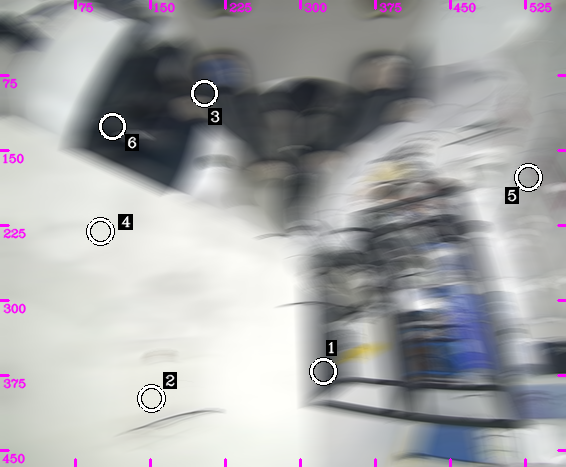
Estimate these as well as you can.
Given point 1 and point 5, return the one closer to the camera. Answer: point 1
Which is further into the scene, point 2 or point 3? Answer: point 2
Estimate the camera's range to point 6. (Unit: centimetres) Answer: 62.2cm
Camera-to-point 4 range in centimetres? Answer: 28.6cm
